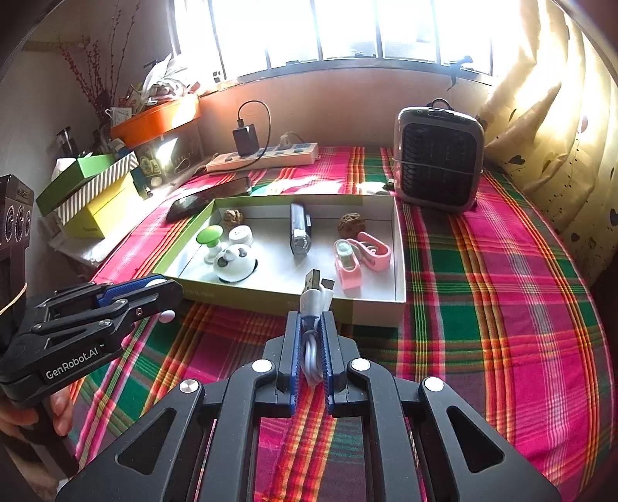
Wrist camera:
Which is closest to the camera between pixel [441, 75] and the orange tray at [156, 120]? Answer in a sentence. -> Between pixel [441, 75] and the orange tray at [156, 120], the one more in the foreground is pixel [441, 75].
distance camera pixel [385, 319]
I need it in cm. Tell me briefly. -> The depth of pixel [385, 319] is 17.0 cm.
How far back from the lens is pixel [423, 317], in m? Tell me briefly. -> Pixel [423, 317] lies at roughly 0.179 m from the camera.
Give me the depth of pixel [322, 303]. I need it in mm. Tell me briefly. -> Pixel [322, 303] is at a depth of 123 mm.
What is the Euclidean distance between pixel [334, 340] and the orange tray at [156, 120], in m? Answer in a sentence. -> The distance from pixel [334, 340] to the orange tray at [156, 120] is 0.616 m.
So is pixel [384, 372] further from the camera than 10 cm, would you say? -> no
